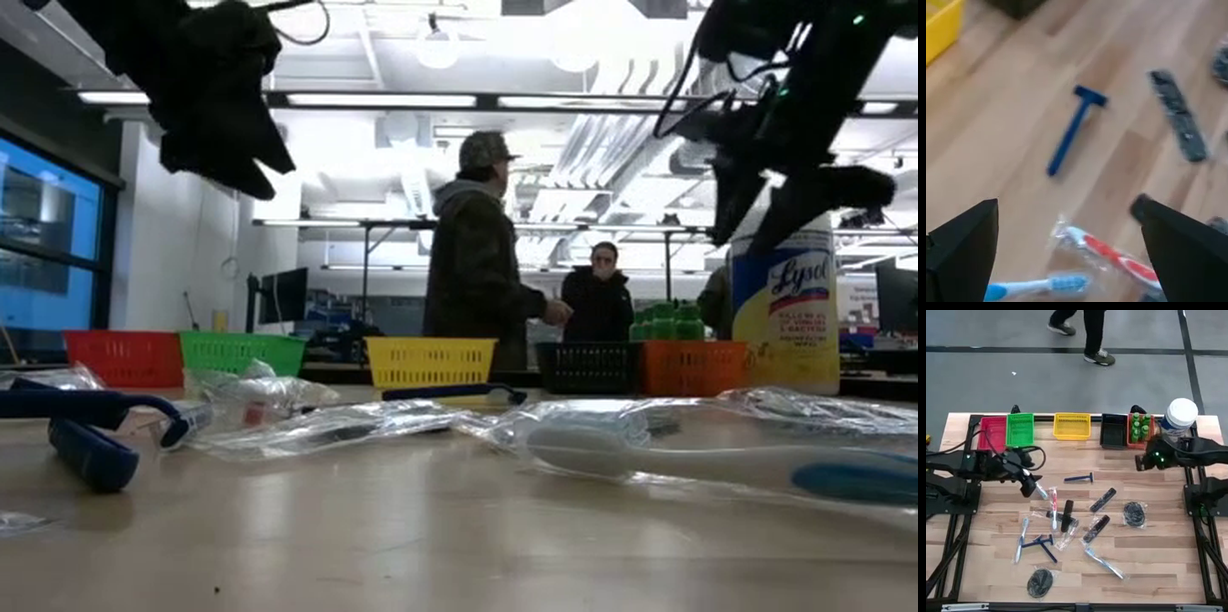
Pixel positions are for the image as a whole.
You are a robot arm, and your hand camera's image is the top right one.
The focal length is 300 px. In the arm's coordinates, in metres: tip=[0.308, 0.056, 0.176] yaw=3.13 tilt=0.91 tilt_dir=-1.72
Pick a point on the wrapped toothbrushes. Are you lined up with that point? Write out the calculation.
Wrapped toothbrushes: pixel (1106, 252)
Where the gripper would land if lowered vertically: (1025, 289)
Gap right in the image ≈ 0.071 m
Gap up in the image ≈ 0.033 m
Image right, in the arm's axes = (cos(yaw), sin(yaw)) = (cos(3.13), sin(3.13)) = (-1.000, 0.012)
Image up, in the arm's axes = (-sin(yaw), cos(yaw)) = (-0.012, -1.000)
Move = gap right × image right + gap up × image up = 0.071 × (-1.000, 0.012) + 0.033 × (-0.012, -1.000) = (-0.071, -0.032) m
Goal = tip + move = (0.308, 0.056) + (-0.071, -0.032) = (0.237, 0.024) m
Distance to move = √((-0.071)² + (-0.032)²) = 0.078 m
Lined up (within 0.02 m)? 0.078 ≥ 0.02, so no
